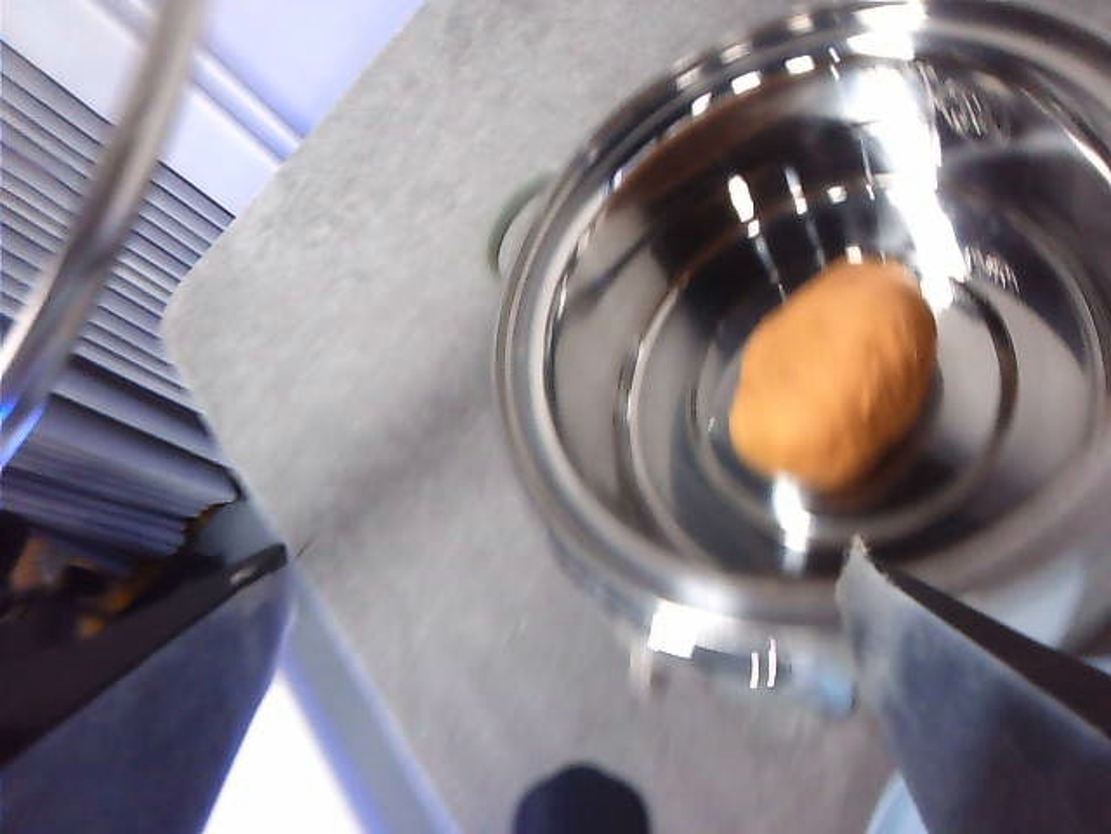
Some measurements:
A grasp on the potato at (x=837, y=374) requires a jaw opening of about 8.9 centimetres.
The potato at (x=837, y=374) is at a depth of 27.6 centimetres.
